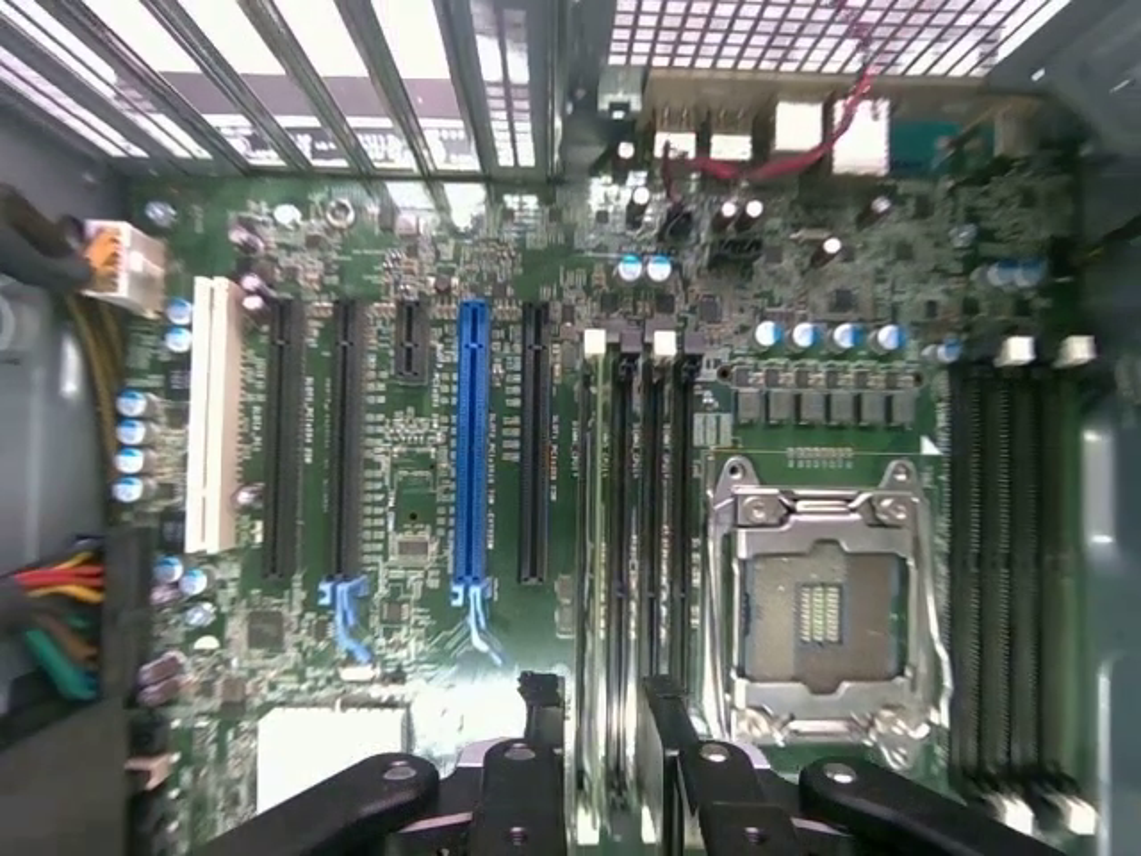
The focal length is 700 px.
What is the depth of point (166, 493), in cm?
22.9
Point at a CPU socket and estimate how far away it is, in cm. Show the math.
Position in the image: (826, 651)
Endpoints: (824, 742), (829, 489)
Span in pixels = sqrt((829 - 824)^2 + (742 - 489)^2) = 253 px
Actual span: about 8.3 cm
Distance = focal length * actual span / span in pixels = 700 * 8.3 / 253 = 23.0 cm
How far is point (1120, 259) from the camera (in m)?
0.224
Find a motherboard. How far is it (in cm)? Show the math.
Position in the image: (735, 441)
Endpoints: (155, 521), (1065, 488)
Span in pixels = sqrt((1065 - 155)^2 + (521 - 488)^2) = 911 px
Actual span: about 30.5 cm
Distance = focal length * actual span / span in pixels = 700 * 30.5 / 911 = 23.4 cm
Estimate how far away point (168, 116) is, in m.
0.195
